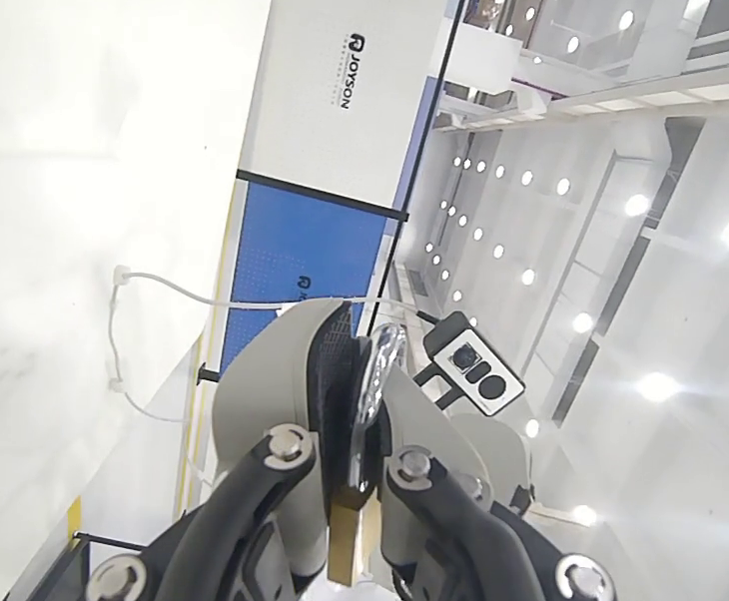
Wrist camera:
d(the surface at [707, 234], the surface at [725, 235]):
0.3 m
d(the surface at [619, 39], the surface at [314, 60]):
8.1 m
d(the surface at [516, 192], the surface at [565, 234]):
1.5 m
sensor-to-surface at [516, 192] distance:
10.2 m
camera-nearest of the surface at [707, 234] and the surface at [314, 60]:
the surface at [314, 60]
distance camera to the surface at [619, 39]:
8.6 m
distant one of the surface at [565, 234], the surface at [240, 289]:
the surface at [565, 234]
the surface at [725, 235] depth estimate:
6.6 m
